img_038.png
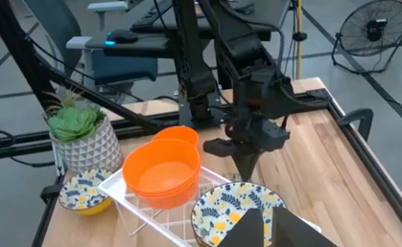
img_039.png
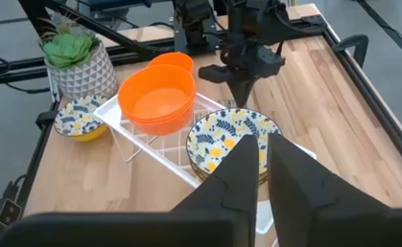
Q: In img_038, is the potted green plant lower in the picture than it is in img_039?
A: Yes.
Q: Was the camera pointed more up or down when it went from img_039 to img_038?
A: Up.
